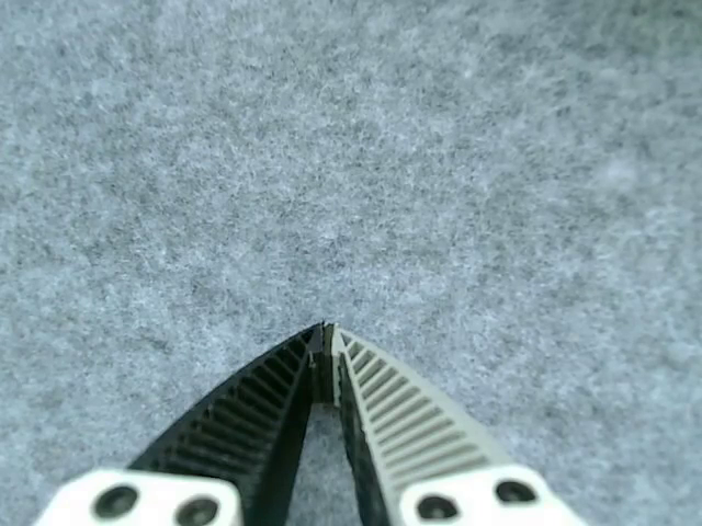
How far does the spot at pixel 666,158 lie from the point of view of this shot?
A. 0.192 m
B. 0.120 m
B
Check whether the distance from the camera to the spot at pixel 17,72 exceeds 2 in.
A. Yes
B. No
A
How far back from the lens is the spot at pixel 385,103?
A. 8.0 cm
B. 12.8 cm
B
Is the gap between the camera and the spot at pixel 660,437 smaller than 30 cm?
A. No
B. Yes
B
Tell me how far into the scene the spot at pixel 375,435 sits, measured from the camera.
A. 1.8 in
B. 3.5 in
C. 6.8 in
B
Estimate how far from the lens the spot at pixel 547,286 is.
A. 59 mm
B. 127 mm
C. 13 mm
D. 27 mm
B
